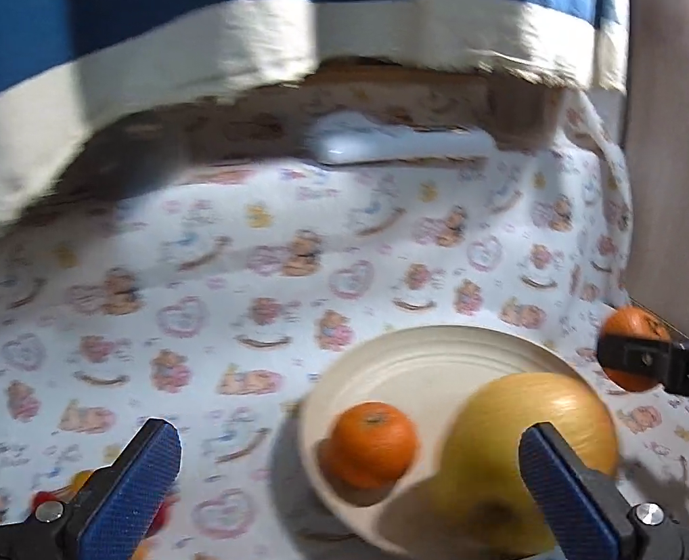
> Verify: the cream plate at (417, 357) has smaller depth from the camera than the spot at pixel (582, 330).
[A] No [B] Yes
B
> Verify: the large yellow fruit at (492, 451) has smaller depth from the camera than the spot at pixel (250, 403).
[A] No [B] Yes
B
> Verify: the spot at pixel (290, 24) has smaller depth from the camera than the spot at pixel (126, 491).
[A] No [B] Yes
A
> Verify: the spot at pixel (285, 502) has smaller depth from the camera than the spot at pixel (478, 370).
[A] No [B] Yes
B
